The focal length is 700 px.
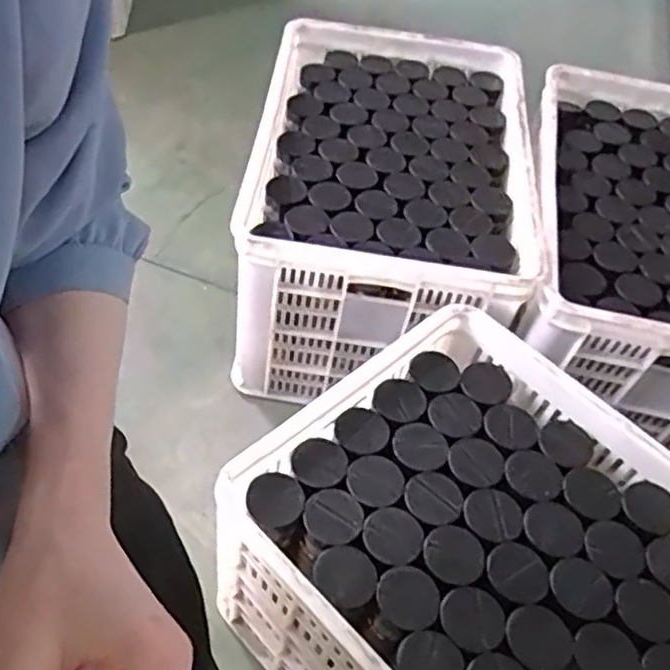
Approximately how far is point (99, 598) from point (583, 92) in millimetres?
1252

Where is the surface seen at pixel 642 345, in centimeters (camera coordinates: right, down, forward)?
(39.5, 1.5, 94.0)

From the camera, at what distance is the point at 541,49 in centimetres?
202.2

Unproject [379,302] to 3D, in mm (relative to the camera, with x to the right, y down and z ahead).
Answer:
(61, -45, 1002)

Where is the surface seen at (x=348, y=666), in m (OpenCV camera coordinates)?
(0.012, 0.324, 0.673)

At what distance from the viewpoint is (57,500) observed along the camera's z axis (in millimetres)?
305

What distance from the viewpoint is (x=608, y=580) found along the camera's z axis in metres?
0.728

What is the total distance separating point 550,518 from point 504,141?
2.271 ft

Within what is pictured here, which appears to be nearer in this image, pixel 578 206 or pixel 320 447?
pixel 320 447

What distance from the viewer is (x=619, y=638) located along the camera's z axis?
0.692m

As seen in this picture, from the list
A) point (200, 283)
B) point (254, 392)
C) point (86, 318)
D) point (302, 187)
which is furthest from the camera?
point (200, 283)

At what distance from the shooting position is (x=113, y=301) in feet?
1.341

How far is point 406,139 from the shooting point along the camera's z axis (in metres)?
1.172

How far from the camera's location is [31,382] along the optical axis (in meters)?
0.364

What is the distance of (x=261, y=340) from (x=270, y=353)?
0.029 meters

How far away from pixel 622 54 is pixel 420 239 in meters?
1.286

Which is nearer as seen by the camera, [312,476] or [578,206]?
[312,476]

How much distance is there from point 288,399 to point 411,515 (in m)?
0.464

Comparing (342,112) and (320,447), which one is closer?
(320,447)

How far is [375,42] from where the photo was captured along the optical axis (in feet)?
4.249

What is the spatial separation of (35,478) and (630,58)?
2.028m

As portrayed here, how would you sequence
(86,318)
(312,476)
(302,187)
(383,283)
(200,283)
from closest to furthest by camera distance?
(86,318) < (312,476) < (383,283) < (302,187) < (200,283)

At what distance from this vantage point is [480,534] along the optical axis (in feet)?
2.448
